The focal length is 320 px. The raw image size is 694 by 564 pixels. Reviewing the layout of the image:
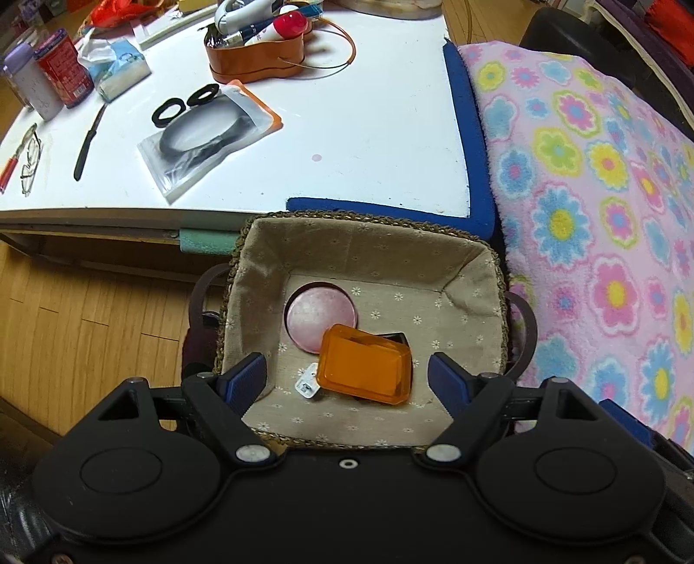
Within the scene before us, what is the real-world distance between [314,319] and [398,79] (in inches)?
13.41

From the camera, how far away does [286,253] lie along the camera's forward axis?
31.1 cm

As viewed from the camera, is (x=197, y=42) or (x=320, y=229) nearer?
(x=320, y=229)

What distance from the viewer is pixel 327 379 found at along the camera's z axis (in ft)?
0.886

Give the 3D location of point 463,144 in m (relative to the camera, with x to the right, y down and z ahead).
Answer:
(0.137, -0.169, 0.349)

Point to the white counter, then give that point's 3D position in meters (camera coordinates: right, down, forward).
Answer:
(347, 152), at (-0.003, -0.145, 0.337)

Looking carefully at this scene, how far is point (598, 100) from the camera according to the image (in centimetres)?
27.6

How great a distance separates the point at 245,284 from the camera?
0.871 ft

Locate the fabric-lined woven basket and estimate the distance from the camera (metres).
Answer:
[278,243], 0.296 metres

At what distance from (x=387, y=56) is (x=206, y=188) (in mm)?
332

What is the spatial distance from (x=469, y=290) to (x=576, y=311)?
10.6 centimetres

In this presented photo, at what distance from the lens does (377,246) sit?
11.58 inches

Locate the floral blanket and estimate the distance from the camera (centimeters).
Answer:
(586, 195), 24.8 centimeters

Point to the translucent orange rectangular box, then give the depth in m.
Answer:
(365,369), 0.282 m

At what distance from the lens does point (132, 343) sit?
53.5 centimetres

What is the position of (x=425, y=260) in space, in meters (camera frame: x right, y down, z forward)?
(0.072, -0.022, 0.305)

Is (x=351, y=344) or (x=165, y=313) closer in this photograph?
(x=351, y=344)

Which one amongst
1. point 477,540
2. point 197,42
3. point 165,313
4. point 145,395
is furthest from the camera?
point 165,313

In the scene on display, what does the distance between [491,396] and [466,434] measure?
0.92 inches

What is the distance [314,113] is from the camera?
0.353 meters

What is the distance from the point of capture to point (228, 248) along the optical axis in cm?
35.0
